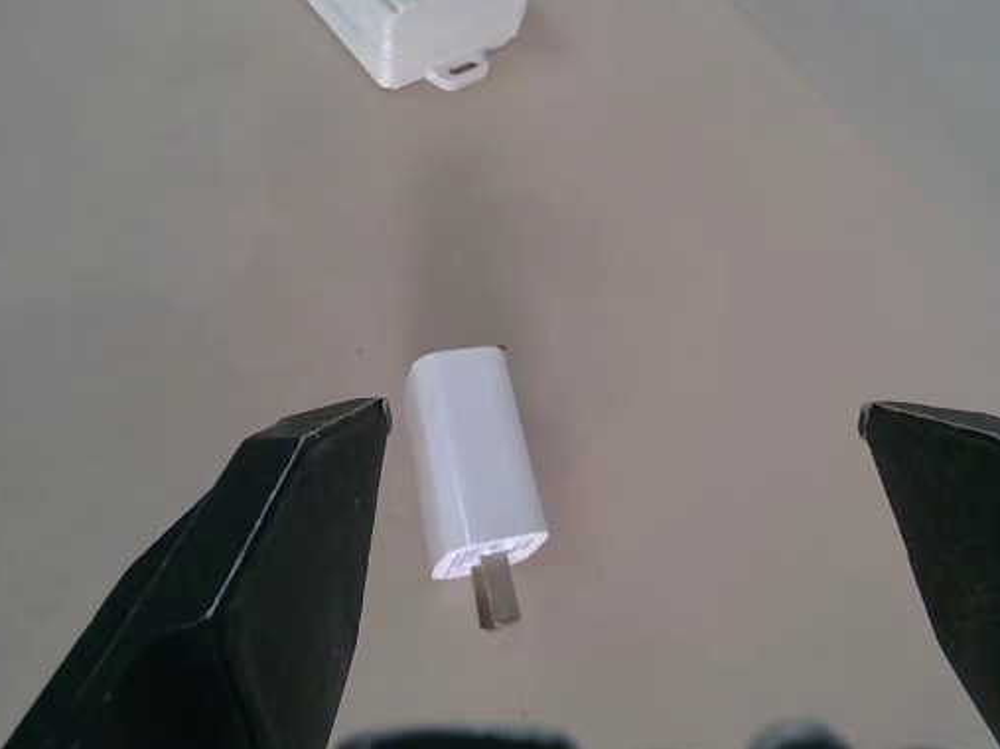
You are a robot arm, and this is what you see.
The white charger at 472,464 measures three centimetres across.
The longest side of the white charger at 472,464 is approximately seven centimetres.
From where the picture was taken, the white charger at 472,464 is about nineteen centimetres away.
